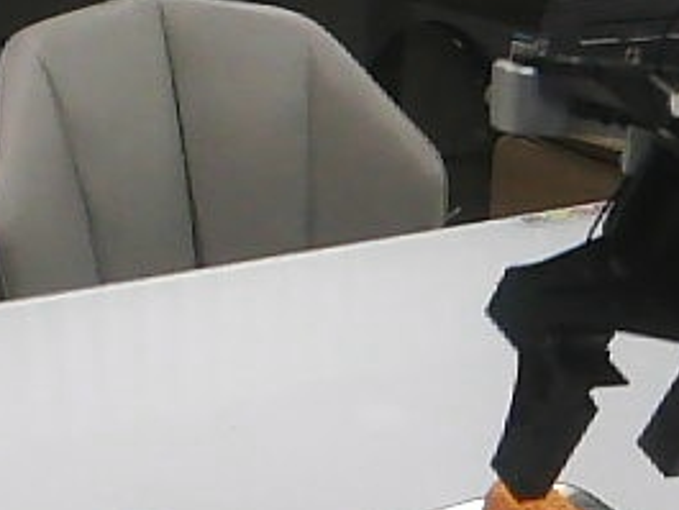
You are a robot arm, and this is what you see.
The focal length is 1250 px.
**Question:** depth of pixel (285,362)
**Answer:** 836 millimetres

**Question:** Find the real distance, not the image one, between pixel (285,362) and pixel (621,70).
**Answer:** 449 millimetres

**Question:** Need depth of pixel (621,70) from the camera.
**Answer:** 427 millimetres

